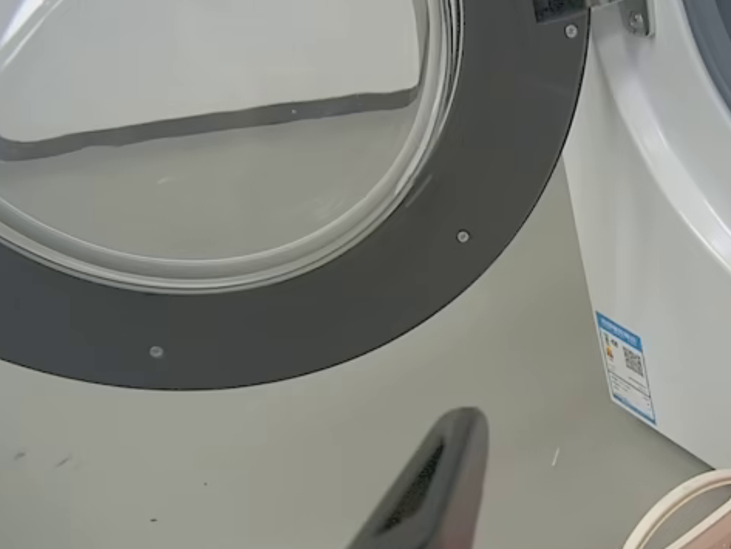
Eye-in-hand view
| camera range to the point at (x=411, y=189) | 50 cm |
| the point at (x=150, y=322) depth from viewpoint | 53 cm |
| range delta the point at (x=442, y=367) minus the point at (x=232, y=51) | 47 cm |
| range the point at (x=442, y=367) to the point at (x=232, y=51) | 55 cm |
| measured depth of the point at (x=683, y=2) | 44 cm |
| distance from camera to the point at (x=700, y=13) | 43 cm |
